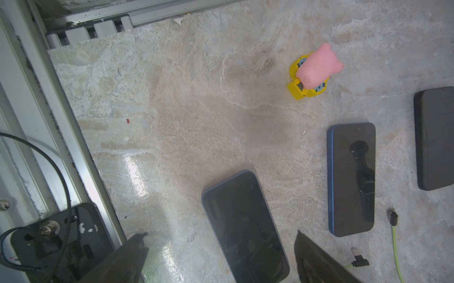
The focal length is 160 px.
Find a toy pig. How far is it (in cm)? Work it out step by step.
Pixel: (322, 65)
Edge pixels: (309, 55), (325, 79)
Apparent size = sqrt((325 - 309)^2 + (79 - 55)^2) = 29 px
True size ≈ 3.1 cm
Distance = focal length * true size / apparent size = 160 * 3.1 / 29 = 17.1 cm
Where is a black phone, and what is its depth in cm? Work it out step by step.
Pixel: (234, 202)
Edge pixels: (219, 244), (272, 221)
Apparent size = sqrt((272 - 219)^2 + (244 - 221)^2) = 58 px
True size ≈ 6.9 cm
Distance = focal length * true size / apparent size = 160 * 6.9 / 58 = 19.0 cm
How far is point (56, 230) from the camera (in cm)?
15.0
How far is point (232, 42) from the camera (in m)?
0.19
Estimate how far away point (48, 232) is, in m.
0.14
